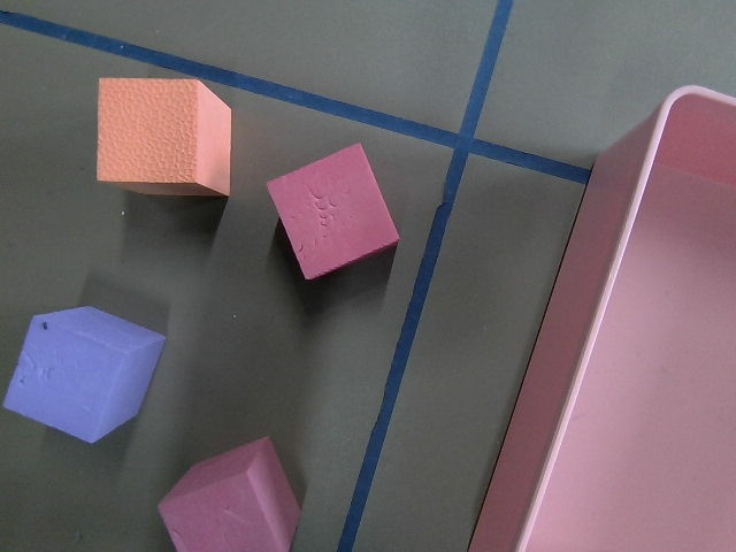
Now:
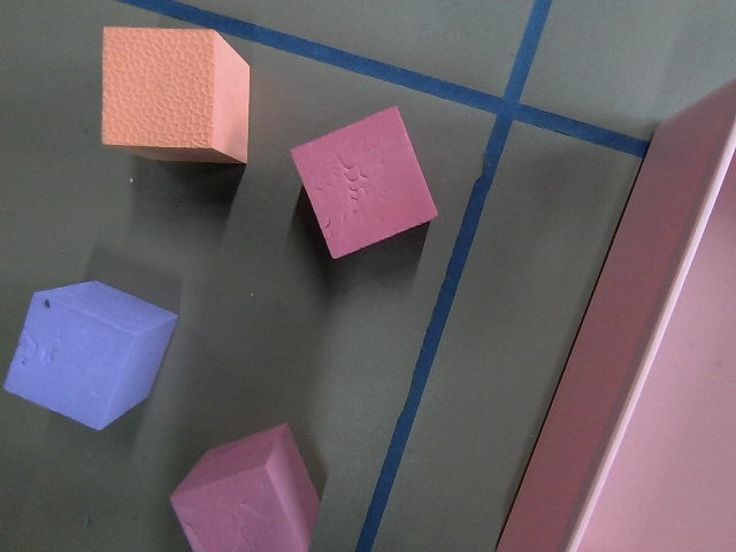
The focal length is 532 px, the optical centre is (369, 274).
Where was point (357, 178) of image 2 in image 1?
[326, 207]
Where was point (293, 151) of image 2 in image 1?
[269, 184]
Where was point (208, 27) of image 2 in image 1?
[193, 75]
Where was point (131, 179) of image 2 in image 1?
[123, 212]
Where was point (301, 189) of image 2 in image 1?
[278, 217]
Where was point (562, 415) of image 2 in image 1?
[521, 420]
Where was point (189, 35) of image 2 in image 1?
[175, 84]
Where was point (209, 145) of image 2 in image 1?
[194, 180]
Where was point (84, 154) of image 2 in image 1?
[80, 190]
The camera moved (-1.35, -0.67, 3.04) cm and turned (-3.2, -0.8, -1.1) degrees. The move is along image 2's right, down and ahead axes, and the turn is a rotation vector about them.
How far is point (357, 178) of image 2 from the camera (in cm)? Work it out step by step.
Same point in image 1: (326, 207)
Lens distortion: small
With the camera's turn undone = (326, 207) rotated by (3.2, 0.8, 1.1) degrees = (335, 176)
Shift in x = 335 - 357 = -22 px
Pixels from centre = 335 - 369 = -34 px
Depth = (focal length * move right - pixels from centre * move ahead) / shift = (532 * (-1.35) - (-34) * 3.04) / (-22) = (-718.2 - (-103.36)) / (-22) = -614.84 / (-22) = 27.9 cm
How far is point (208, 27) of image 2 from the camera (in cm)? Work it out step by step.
Same point in image 1: (193, 75)
Lens distortion: small
With the camera's turn undone = (193, 75) rotated by (3.2, 0.8, 1.1) degrees = (201, 38)
Shift in y = 38 - 27 = 11 px
Pixels from centre = 38 - 274 = -236 px
Depth = (focal length * move down - pixels from centre * move ahead) / shift = (532 * (-0.67) - (-236) * 3.04) / 11 = (-356.44 - (-717.44)) / 11 = 361 / 11 = 32.8 cm
